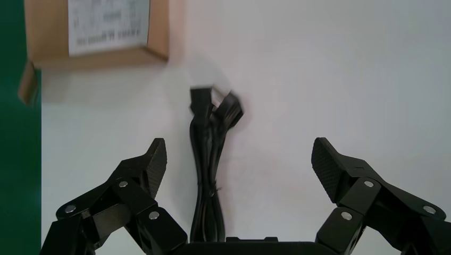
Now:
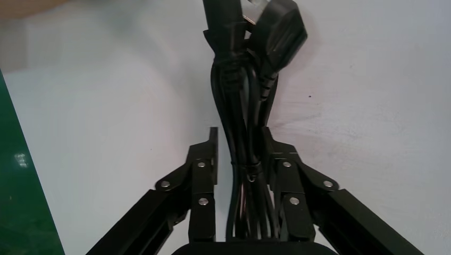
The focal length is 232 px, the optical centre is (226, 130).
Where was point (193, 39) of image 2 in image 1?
[160, 121]
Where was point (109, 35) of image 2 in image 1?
[110, 111]
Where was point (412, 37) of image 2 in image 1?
[269, 137]
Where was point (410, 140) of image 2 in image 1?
[274, 194]
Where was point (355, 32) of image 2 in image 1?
[243, 130]
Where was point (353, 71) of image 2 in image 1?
[243, 151]
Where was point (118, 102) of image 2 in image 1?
[106, 152]
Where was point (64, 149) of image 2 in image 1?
[57, 181]
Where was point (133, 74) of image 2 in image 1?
[120, 136]
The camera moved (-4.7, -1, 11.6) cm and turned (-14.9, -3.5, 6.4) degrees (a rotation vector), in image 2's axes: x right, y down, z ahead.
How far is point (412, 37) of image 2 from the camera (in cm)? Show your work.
In image 1: (269, 137)
Lens distortion: small
Without the rotation = (269, 137) rotated by (14.9, 3.5, -6.4) degrees = (282, 70)
Shift in x = 282 - 412 = -130 px
Pixels from centre = 282 - 226 = 56 px
Depth = (focal length * move right - pixels from centre * move ahead) / shift = (232 * (-4.7) - 56 * 11.6) / (-130) = (-1090.4 - 649.6) / (-130) = -1740 / (-130) = 13.4 cm
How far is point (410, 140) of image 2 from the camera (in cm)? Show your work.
In image 1: (274, 194)
Lens distortion: small
Without the rotation = (274, 194) rotated by (14.9, 3.5, -6.4) degrees = (291, 126)
Shift in x = 291 - 410 = -119 px
Pixels from centre = 291 - 226 = 65 px
Depth = (focal length * move right - pixels from centre * move ahead) / shift = (232 * (-4.7) - 65 * 11.6) / (-119) = (-1090.4 - 754) / (-119) = -1844.4 / (-119) = 15.5 cm
